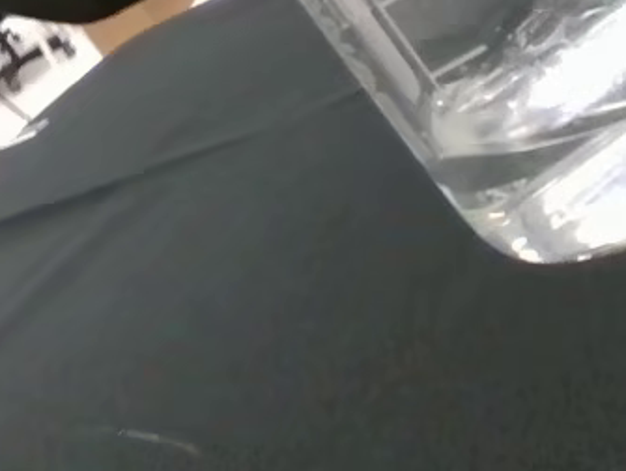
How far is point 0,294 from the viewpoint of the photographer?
491mm

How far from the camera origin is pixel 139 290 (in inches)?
16.17

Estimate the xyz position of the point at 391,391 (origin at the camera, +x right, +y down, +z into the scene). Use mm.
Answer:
(18, 37, 266)

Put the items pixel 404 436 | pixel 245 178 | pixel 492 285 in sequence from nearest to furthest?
1. pixel 404 436
2. pixel 492 285
3. pixel 245 178

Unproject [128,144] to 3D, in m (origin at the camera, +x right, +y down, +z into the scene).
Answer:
(-0.095, -0.046, 0.599)

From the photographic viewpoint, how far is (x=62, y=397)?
0.365 meters

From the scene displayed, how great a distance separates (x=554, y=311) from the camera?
0.259 m

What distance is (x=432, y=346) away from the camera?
0.273 meters

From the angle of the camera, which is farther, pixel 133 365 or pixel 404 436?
pixel 133 365

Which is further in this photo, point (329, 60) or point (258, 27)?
point (258, 27)

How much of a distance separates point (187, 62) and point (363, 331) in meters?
0.431

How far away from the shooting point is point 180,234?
1.440 feet

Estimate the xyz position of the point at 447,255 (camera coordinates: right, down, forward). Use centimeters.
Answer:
(3.7, 0.5, 31.0)

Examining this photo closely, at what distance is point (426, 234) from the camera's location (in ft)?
1.075

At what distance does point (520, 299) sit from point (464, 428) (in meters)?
0.045

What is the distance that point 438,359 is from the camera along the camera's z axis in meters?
0.267

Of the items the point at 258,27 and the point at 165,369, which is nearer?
the point at 165,369

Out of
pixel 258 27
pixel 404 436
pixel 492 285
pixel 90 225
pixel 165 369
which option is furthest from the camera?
pixel 258 27

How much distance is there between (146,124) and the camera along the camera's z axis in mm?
619

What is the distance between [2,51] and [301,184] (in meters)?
4.628

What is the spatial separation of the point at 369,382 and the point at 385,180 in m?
0.120

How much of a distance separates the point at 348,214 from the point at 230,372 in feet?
0.257

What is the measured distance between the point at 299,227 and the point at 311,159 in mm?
58
